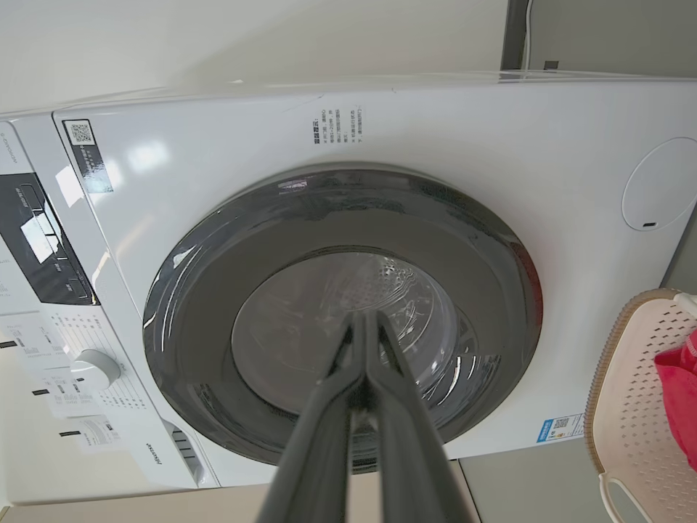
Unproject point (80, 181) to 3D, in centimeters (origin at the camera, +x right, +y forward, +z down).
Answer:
(-25.2, 33.5, -7.5)

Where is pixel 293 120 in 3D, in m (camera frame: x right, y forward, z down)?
(-0.050, 0.323, -0.127)

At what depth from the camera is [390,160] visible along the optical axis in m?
0.338

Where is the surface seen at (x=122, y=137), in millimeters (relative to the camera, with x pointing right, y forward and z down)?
(-200, 315, -109)

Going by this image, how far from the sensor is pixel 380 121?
1.066ft

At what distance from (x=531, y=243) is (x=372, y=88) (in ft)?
0.783

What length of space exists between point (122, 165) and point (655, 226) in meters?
0.568

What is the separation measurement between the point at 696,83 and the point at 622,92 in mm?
77

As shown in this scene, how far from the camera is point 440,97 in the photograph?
31.4cm

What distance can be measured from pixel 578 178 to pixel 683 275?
20.9cm

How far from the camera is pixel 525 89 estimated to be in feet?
1.018

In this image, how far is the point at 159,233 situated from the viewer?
36.4 cm

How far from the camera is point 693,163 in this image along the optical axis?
1.161 feet

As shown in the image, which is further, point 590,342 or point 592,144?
point 590,342

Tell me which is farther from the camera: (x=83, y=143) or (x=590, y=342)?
(x=590, y=342)

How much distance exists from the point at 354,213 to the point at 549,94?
0.207 metres

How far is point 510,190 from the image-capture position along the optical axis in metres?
0.358

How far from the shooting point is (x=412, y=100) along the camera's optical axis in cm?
31.6

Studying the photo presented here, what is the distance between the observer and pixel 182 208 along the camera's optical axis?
1.153 ft

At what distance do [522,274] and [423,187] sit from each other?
142 millimetres
